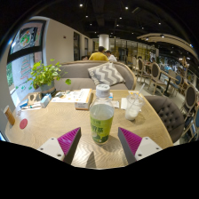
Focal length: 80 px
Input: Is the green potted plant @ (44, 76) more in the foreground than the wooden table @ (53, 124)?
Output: No
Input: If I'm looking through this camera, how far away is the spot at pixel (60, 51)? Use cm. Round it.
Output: 193
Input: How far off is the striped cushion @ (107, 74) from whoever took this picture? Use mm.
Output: 1188
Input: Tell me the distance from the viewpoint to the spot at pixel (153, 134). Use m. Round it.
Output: 0.27
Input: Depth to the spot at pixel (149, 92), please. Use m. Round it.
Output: 2.14
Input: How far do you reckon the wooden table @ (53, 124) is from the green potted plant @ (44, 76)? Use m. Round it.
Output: 0.33
